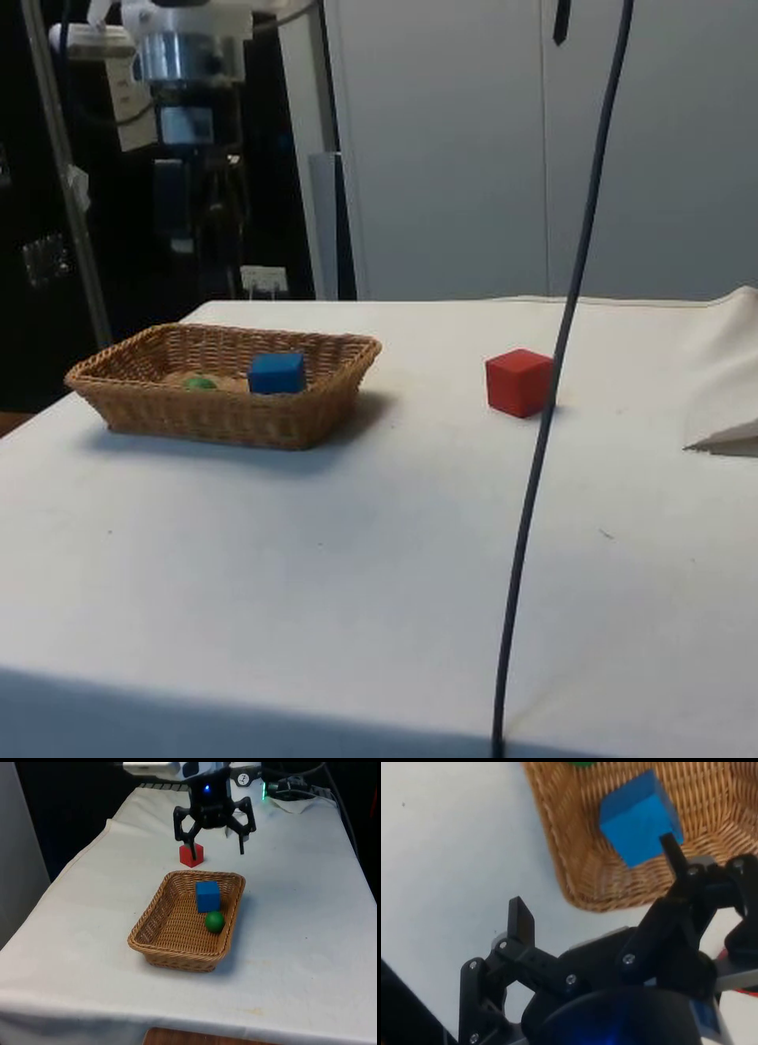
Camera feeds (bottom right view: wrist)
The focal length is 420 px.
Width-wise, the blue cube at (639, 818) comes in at 6.0 cm.
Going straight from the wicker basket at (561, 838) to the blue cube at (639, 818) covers 6.7 cm.
